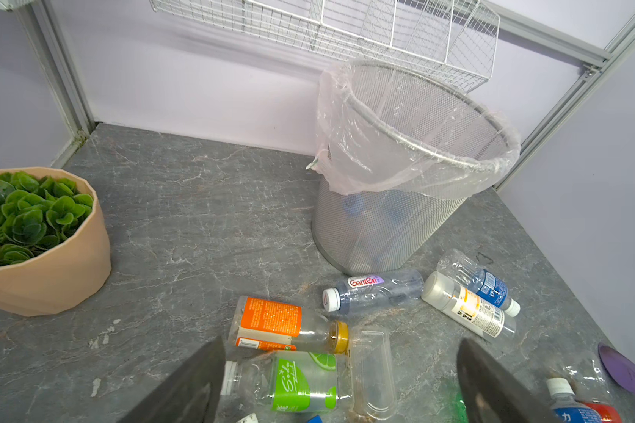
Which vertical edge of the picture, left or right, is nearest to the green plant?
left
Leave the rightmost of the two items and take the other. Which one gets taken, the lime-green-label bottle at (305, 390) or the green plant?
the green plant
